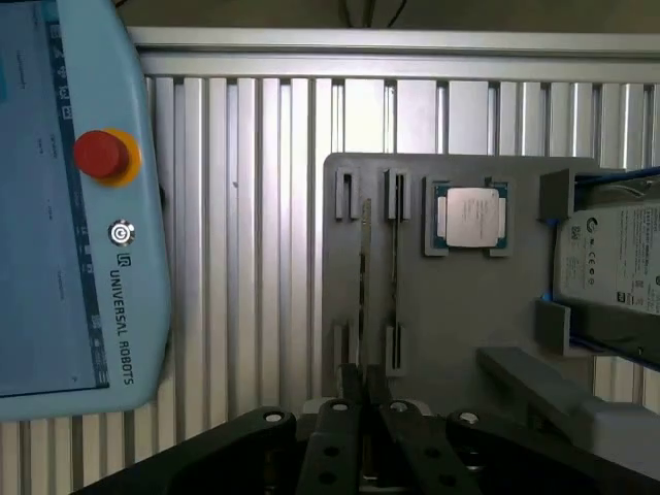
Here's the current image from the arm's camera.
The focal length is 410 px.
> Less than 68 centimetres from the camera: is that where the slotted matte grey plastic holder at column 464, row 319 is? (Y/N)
Y
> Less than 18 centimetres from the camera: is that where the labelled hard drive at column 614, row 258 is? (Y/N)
N
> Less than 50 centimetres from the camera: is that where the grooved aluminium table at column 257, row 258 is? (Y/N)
Y
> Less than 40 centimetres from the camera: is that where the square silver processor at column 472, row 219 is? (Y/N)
Y
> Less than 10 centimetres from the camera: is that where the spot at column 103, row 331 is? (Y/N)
N
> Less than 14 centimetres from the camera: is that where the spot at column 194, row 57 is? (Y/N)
N
